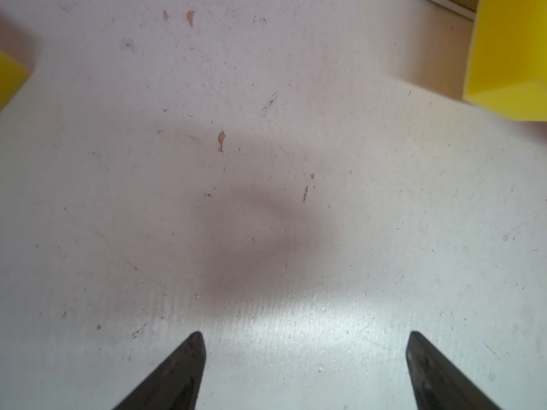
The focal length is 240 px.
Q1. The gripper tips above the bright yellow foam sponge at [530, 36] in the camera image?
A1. No.

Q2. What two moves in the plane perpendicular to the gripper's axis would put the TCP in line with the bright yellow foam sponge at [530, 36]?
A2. 9.5 centimetres to the right; 10.4 centimetres up.

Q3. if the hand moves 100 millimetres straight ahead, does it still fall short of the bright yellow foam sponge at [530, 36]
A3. No.

